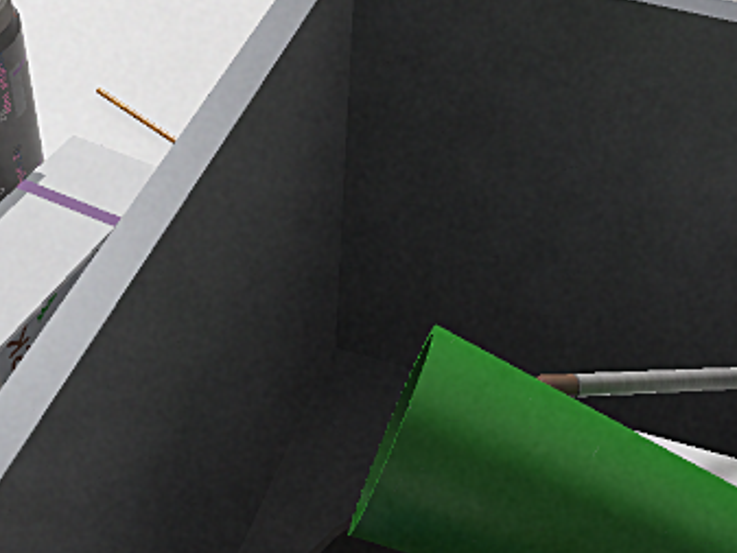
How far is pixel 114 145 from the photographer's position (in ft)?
2.322

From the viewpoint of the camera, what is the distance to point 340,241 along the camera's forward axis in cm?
55.6

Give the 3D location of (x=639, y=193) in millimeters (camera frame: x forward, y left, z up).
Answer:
(488, -104, 32)

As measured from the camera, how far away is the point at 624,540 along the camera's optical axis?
1.143 feet

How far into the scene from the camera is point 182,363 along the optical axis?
387 millimetres

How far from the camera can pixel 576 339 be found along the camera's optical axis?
0.552 m

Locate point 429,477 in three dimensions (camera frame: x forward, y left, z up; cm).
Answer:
(34.4, -1.7, -5.4)

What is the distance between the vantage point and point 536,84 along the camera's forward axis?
47.0 centimetres

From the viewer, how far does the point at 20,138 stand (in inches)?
25.04

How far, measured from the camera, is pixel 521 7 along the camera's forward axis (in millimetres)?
450

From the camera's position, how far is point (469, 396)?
35.0 centimetres
